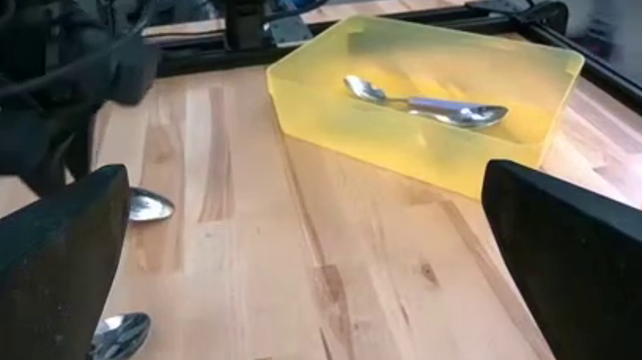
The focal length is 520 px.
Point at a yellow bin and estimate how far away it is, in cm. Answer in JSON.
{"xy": [420, 60], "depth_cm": 59.1}
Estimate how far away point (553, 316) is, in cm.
8.7
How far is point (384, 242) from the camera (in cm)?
38.7
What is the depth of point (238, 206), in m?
0.44
